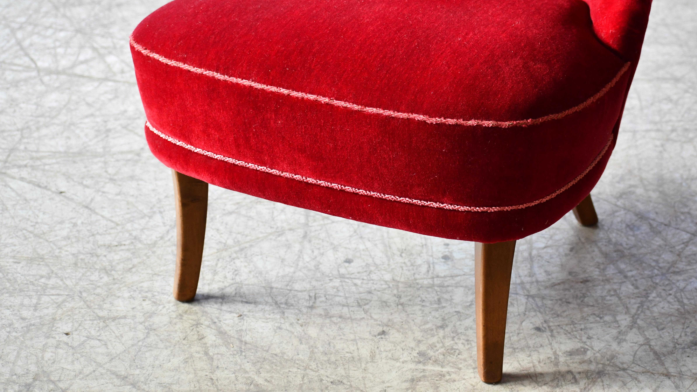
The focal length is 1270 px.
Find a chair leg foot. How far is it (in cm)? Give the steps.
Position in the image: (491, 306)
Edge pixels: (488, 382), (495, 244)
Apparent size = √((495 - 488)² + (382 - 244)²) = 138 px
Physical size ≈ 16.7 cm
Distance = focal length × physical size / apparent size = 1270 × 16.7 / 138 = 153.7 cm
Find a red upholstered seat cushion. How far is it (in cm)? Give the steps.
Position in the image: (387, 93)
Edge pixels: (136, 69), (619, 113)
Apparent size = √((619 - 136)² + (113 - 69)²) = 485 px
Physical size ≈ 55.5 cm
Distance = focal length × physical size / apparent size = 1270 × 55.5 / 485 = 145.3 cm
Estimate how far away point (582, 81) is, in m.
1.43
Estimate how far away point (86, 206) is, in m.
1.95
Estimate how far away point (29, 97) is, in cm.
224.9
